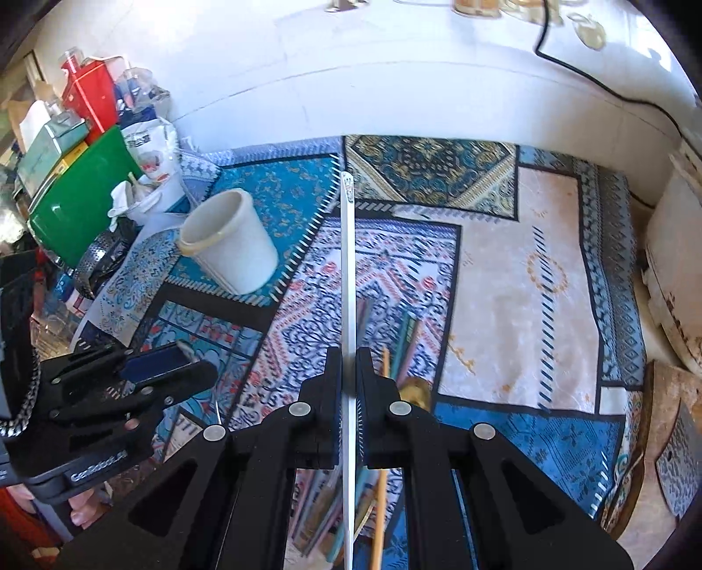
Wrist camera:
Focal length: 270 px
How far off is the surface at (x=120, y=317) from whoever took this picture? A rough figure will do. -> 13 inches.
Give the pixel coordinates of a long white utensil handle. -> (x=348, y=262)
